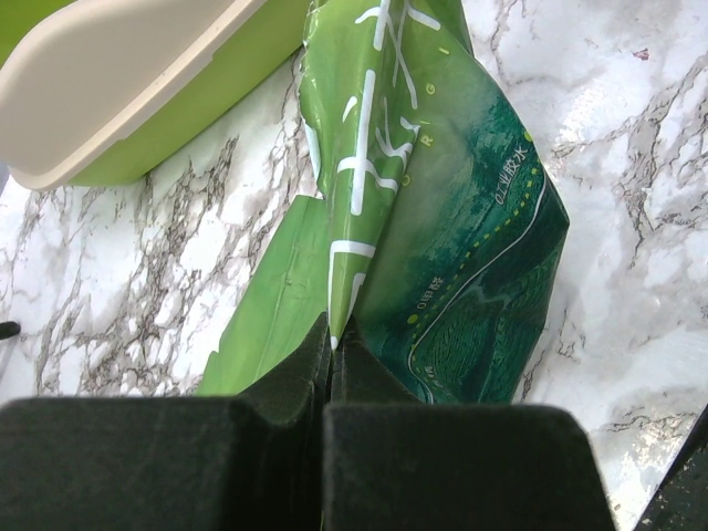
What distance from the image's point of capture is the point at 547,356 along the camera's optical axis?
25.6cm

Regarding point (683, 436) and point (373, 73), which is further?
point (683, 436)

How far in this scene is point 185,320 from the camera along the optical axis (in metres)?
0.381

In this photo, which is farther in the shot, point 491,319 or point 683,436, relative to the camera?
point 683,436

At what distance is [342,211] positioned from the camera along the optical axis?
0.117m

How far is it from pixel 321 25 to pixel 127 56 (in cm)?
22.8

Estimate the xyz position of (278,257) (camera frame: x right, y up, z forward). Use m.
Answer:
(-0.033, 0.006, 0.183)

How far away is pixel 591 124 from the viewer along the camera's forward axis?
26.1cm

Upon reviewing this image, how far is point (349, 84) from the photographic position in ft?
0.406

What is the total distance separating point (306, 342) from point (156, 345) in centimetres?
32.7

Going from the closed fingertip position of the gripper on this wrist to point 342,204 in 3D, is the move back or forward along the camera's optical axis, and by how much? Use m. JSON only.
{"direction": "back", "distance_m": 0.032}

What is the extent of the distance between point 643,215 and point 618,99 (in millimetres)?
72

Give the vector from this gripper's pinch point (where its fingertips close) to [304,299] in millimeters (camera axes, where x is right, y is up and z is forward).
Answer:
(-14, 8, 21)

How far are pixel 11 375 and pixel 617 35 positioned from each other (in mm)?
645

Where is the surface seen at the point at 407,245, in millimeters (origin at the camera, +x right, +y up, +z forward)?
(17, 9, 143)

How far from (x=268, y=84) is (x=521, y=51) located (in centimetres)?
20.7

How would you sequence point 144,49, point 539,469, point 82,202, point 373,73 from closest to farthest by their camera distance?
point 539,469
point 373,73
point 144,49
point 82,202

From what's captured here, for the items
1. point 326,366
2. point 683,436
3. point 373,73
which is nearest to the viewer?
point 326,366

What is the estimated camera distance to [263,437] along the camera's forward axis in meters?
0.043

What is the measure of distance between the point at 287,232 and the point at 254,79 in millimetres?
236

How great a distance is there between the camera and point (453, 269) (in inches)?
6.12

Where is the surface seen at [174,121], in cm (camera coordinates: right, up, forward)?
(-14.9, 12.2, 35.2)

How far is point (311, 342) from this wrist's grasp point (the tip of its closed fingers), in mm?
34

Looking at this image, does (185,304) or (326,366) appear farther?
(185,304)

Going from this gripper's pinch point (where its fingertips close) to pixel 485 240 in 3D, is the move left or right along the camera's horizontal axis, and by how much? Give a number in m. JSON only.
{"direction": "right", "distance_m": 0.053}

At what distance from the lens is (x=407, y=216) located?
141 millimetres

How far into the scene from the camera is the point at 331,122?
12.6 centimetres
